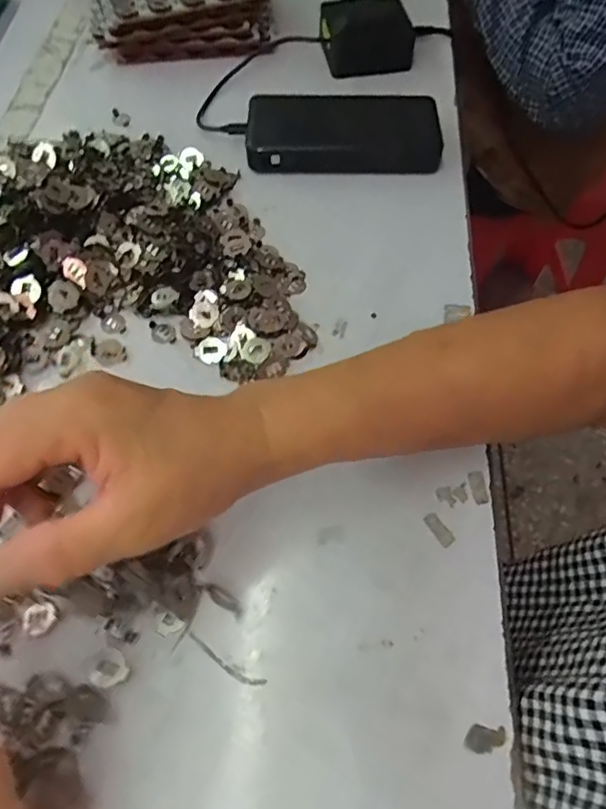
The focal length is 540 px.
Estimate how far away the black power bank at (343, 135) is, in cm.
44.0
